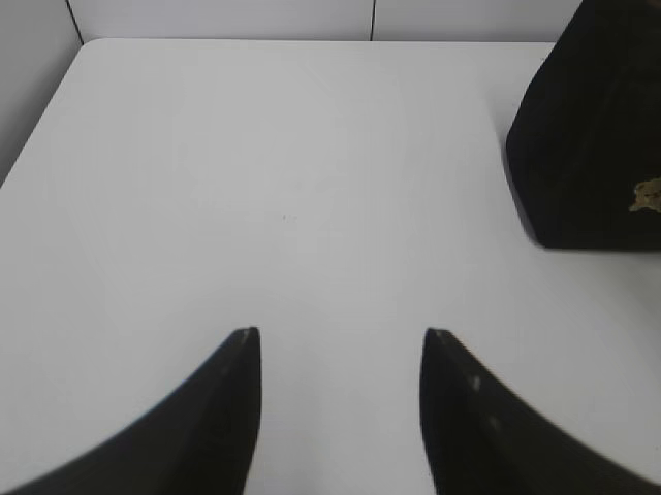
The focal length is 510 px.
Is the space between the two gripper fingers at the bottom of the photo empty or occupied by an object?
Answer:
The space between the two gripper fingers is empty of any object.
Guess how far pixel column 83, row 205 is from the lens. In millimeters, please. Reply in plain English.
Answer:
Its depth is about 433 mm.
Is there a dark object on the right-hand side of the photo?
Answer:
Yes, a dark object is visible at the upper right.
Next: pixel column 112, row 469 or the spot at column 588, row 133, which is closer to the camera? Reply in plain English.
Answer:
The nearer one is pixel column 112, row 469.
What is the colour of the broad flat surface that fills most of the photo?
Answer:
The broad flat surface is white or pale grey.
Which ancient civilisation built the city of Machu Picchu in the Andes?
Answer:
Machu Picchu was built by the Inca civilisation in the fifteenth century.
